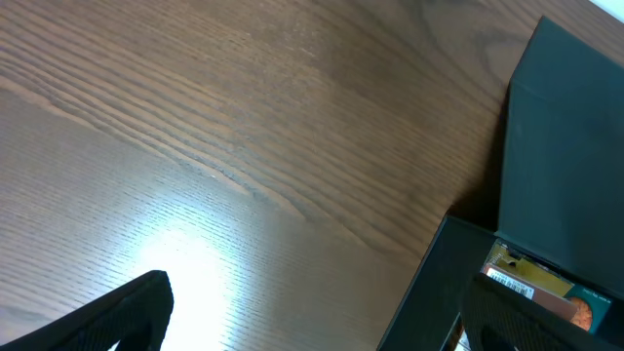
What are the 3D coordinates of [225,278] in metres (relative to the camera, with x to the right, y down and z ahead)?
(-0.093, 0.107, 0.331)

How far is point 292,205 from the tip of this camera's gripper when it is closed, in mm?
237

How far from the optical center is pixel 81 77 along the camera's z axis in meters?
0.291

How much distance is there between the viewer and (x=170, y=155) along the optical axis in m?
0.310

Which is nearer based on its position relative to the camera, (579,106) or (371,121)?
(371,121)

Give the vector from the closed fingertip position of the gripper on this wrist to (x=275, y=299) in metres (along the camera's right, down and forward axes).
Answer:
(-0.042, 0.100, 0.246)

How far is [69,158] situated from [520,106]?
1.510ft

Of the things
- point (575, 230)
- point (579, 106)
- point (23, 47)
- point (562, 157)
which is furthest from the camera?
point (579, 106)

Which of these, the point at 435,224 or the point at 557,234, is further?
the point at 435,224

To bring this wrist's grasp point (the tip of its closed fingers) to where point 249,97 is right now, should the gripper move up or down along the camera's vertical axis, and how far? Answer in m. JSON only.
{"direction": "up", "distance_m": 0.111}

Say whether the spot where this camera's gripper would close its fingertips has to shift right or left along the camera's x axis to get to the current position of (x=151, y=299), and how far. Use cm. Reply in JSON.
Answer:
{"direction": "left", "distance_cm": 4.3}

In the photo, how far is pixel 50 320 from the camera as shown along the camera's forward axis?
12.32 inches

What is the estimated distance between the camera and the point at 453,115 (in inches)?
13.51

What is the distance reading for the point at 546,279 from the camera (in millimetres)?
313

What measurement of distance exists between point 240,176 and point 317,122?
0.315ft

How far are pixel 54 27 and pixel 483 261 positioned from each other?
44.0 centimetres

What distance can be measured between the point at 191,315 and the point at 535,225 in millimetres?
351

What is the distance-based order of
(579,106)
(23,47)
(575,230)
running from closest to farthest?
(23,47) → (575,230) → (579,106)

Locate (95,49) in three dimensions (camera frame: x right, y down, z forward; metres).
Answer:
(-0.204, -0.118, 0.290)

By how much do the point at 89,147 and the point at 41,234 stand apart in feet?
0.318

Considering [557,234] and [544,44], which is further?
[544,44]

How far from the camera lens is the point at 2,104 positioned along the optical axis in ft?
0.937

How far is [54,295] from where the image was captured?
1.020 ft

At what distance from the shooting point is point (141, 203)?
0.311 m

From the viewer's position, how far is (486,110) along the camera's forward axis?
347 mm

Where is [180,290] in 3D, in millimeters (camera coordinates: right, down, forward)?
(-139, 118, 326)
